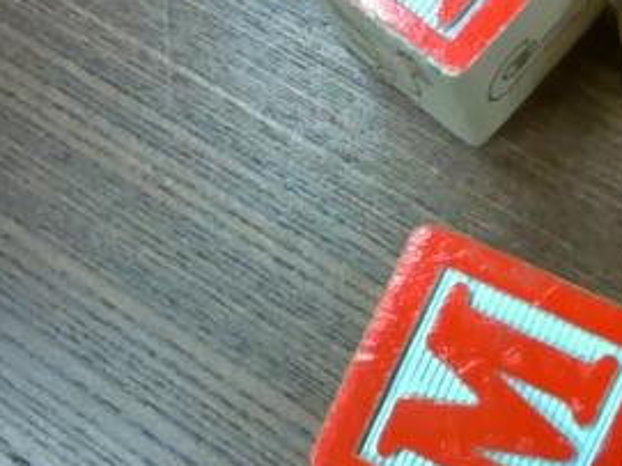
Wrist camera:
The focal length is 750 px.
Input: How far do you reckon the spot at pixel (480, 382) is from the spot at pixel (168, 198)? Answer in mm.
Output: About 64 mm.
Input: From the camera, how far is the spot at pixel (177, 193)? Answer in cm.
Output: 12.2 cm or so.
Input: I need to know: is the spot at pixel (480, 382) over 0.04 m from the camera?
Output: yep
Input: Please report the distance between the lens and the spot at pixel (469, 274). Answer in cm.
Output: Close to 7.8 cm.
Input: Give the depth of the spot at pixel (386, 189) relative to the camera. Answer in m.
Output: Its depth is about 0.112 m.
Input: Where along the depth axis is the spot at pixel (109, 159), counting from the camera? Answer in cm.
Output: Roughly 12.6 cm.
